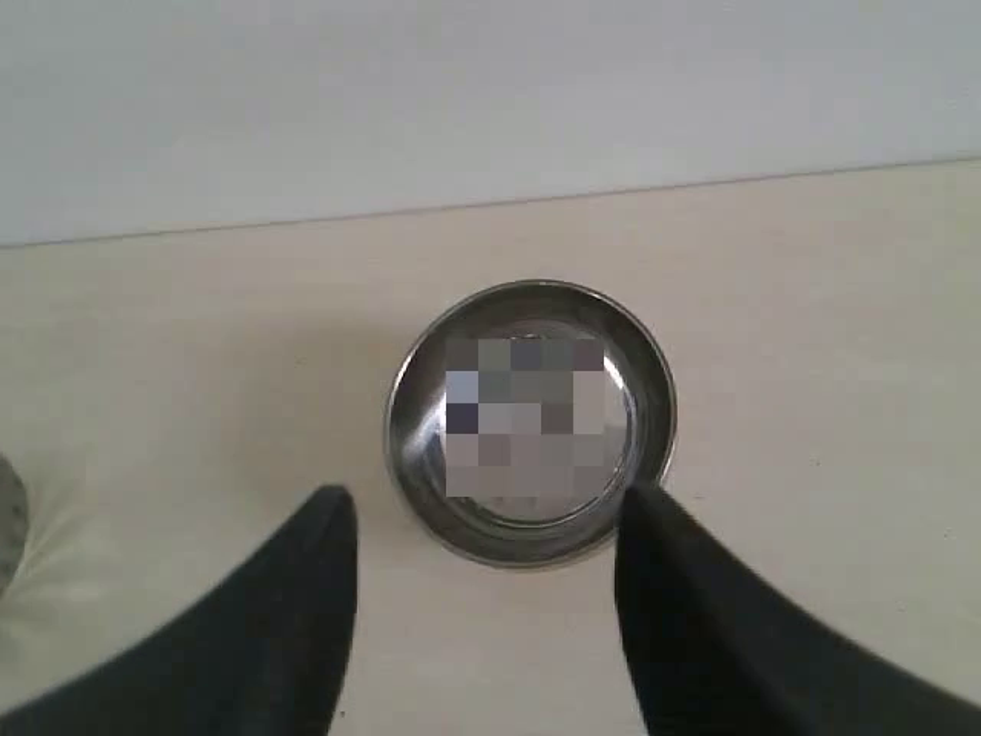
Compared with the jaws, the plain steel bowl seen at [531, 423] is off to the right.
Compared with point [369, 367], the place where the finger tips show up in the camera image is lower.
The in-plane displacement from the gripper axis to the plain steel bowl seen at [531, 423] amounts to 0.027 metres right and 0.114 metres down.
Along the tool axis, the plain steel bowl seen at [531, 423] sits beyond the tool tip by 0.263 metres.
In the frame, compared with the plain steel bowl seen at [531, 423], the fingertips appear lower.
